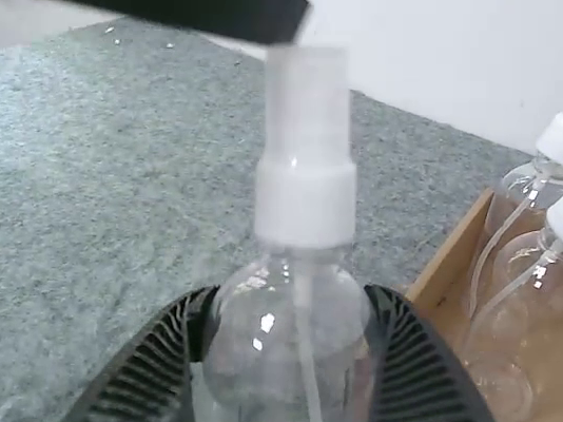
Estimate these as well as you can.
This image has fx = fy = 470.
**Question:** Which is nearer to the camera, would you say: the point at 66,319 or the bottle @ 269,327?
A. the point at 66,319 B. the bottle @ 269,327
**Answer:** B

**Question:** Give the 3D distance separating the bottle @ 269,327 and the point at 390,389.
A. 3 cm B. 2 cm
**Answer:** A

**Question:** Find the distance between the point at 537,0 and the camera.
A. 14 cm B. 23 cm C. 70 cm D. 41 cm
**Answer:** D

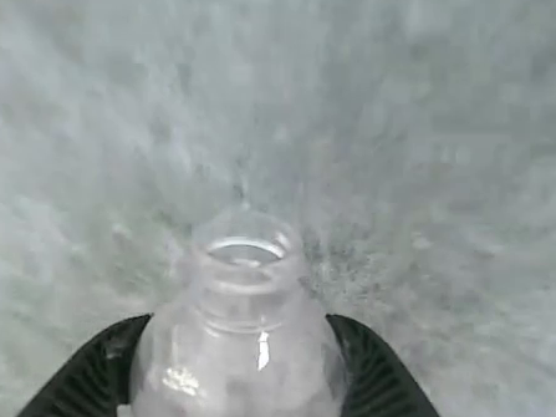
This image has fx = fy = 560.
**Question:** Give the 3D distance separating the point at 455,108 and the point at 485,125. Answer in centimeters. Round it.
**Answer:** 1 cm

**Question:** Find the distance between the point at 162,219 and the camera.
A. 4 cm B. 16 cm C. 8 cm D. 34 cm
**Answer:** B

